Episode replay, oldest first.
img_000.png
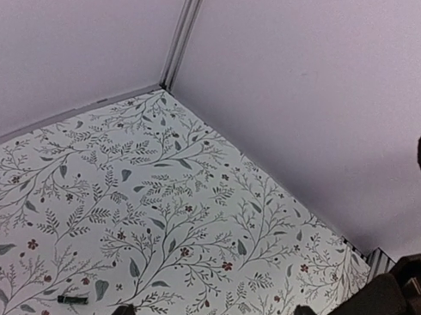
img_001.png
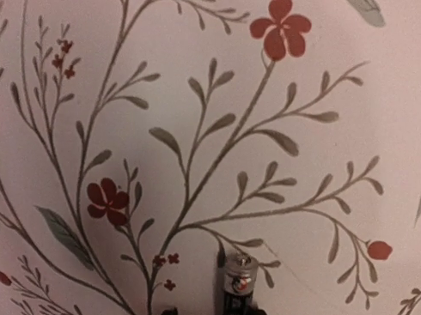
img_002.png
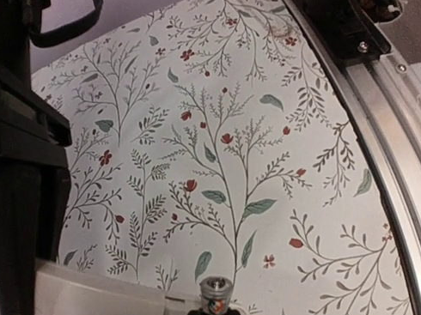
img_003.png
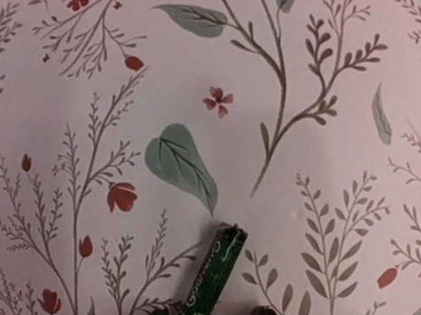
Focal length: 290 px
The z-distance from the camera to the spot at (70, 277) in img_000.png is 361 millimetres.
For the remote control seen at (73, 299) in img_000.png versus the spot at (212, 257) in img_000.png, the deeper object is the spot at (212, 257) in img_000.png.
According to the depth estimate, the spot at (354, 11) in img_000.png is 481 millimetres from the camera.
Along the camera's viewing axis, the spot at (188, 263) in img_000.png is 447 millimetres out.
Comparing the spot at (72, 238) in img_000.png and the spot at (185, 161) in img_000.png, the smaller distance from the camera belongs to the spot at (72, 238) in img_000.png.
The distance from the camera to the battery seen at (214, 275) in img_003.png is 90 millimetres.
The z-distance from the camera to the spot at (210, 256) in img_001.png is 88 millimetres.
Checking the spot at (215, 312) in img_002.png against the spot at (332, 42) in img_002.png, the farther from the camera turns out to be the spot at (332, 42) in img_002.png.
